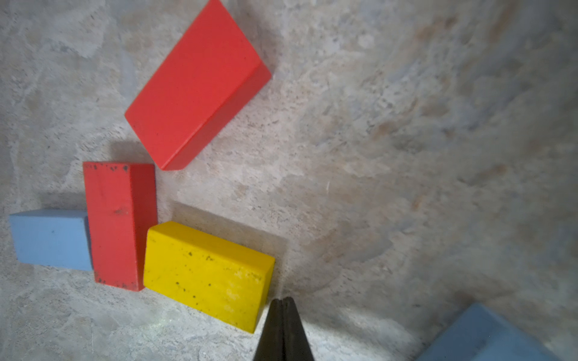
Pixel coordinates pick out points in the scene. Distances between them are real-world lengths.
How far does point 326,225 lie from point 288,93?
0.056 meters

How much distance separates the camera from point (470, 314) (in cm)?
7.8

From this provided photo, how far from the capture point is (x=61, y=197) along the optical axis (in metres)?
0.131

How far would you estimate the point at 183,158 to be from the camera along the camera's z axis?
0.312 ft

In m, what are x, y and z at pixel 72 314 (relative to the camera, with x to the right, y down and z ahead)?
(-0.149, 0.083, 0.145)

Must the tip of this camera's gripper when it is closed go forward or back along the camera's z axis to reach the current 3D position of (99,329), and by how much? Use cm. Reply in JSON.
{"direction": "forward", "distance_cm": 4.4}

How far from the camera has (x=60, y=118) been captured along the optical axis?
0.399 feet

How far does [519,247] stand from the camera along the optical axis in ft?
0.244

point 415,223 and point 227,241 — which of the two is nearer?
point 415,223

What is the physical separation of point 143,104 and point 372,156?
0.329 ft

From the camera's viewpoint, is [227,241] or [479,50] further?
[227,241]

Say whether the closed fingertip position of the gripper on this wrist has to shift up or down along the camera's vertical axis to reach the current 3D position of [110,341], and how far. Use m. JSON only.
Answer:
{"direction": "down", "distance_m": 0.046}

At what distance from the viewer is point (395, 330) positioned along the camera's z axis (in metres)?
0.090

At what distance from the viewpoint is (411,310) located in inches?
3.42

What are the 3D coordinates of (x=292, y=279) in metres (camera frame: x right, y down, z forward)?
(0.006, 0.041, 0.099)

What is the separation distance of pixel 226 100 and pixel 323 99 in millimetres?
39

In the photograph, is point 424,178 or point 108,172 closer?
point 424,178

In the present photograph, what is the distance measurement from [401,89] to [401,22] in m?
0.022

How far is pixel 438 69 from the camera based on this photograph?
0.238ft

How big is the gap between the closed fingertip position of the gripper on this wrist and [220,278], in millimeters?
31

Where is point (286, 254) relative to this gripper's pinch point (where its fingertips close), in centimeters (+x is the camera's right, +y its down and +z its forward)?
(0.2, -2.2, 0.3)

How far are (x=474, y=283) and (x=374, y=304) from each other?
0.038 metres

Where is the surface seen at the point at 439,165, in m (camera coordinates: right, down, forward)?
(0.060, -0.009, 0.077)

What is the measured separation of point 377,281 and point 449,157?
0.179ft

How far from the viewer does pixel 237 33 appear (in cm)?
7.4
